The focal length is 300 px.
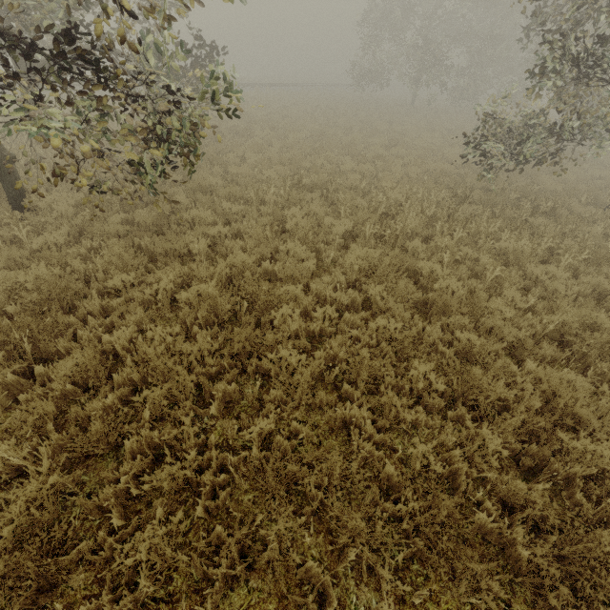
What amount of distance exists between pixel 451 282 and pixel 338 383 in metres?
3.26

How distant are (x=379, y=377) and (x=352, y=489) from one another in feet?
4.76

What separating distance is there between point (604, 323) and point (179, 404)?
6.84m

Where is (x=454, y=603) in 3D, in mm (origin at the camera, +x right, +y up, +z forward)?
(1316, -2637, 2691)

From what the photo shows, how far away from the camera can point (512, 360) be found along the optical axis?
16.5 feet

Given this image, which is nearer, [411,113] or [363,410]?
[363,410]

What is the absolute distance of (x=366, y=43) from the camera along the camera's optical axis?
83.6ft

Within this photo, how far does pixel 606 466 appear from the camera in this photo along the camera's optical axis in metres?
3.29

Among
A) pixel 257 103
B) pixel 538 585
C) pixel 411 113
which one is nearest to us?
pixel 538 585

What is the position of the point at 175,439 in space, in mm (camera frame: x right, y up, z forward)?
(-1532, -1600, 3619)

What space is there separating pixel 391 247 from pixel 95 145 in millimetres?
5278

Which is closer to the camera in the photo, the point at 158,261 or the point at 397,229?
the point at 158,261

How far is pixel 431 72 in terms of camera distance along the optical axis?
933 inches

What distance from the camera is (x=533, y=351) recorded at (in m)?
4.79

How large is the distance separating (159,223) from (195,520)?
6.26 meters

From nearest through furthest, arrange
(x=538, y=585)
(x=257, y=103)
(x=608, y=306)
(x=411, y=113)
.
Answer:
(x=538, y=585)
(x=608, y=306)
(x=257, y=103)
(x=411, y=113)

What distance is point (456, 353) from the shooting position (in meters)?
5.00

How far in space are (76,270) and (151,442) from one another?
420 cm

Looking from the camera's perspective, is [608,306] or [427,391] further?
[608,306]

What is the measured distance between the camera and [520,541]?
2797 mm

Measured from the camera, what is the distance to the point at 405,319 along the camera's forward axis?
16.1ft

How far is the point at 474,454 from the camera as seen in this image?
144 inches

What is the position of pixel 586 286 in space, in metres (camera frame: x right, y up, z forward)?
(5.89, 0.39, 6.38)
